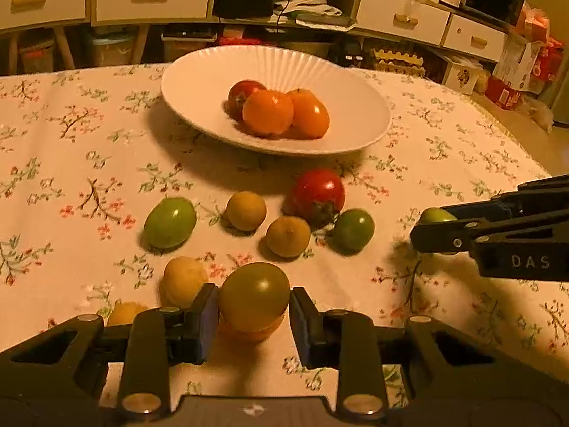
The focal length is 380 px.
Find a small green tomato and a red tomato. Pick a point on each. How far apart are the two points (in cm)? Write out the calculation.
Small green tomato: pixel (353, 231), depth ≈ 23.6 cm
Red tomato: pixel (317, 196), depth ≈ 24.7 cm
Offset across the image ≈ 3.1 cm
Depth offset = 24.7 - 23.6 = 1.1 cm
Distance = sqrt(offset across the image^2 + depth offset^2) = sqrt(3.1^2 + 1.1^2) = 3.3 cm
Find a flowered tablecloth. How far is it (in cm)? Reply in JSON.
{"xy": [13, 176], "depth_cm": 25.4}
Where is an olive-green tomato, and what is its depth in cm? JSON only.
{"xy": [255, 295], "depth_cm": 14.5}
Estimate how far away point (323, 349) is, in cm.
10.1
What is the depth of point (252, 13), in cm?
114.3
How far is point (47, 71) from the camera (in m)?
1.11
